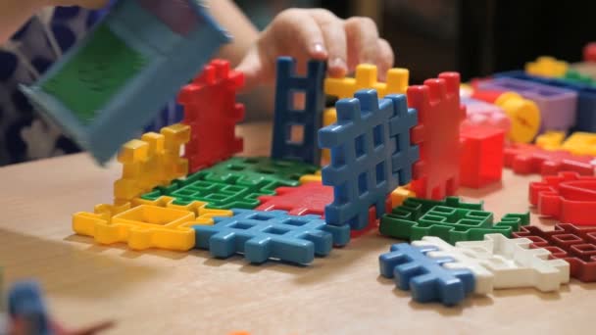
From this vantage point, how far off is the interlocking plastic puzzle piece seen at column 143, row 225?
about 70.0 cm
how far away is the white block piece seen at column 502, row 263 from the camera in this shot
about 65.0 cm
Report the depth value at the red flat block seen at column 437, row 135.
about 75.9 cm
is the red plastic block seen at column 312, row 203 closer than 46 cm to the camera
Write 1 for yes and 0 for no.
0
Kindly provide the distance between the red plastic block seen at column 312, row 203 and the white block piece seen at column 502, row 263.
about 13.3 cm
